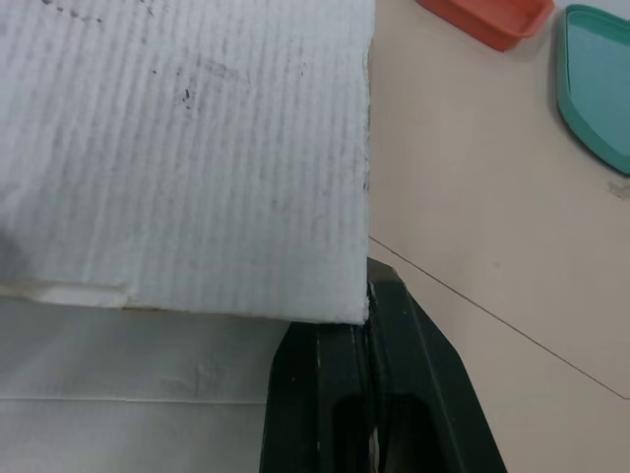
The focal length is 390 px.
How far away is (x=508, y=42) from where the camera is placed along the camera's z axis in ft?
0.977

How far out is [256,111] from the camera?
0.066m

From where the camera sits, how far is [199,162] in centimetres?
6.3

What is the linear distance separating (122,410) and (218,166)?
0.082m

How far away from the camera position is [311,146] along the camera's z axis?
6.6 cm

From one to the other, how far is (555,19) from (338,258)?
41.4 cm

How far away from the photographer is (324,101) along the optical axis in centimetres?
6.9

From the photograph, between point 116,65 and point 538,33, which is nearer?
point 116,65

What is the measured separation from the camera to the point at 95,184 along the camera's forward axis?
0.195 ft

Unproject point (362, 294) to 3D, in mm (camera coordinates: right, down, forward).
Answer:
(8, 9, 64)

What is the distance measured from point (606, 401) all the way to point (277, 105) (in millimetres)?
179

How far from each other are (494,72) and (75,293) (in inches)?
12.21

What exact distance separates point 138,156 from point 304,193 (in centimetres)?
2.7

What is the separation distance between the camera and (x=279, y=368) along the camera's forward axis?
6.0cm

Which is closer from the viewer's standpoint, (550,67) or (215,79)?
(215,79)

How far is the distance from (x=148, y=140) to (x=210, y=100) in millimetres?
12

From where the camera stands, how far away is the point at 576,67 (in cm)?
31.0

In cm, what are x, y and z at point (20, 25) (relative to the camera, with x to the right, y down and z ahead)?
(-4.8, -3.4, 6.1)

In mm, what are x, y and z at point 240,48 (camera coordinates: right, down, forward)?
(-14, -34, 69)

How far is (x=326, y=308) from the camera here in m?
0.062

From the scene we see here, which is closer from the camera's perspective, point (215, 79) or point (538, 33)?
point (215, 79)
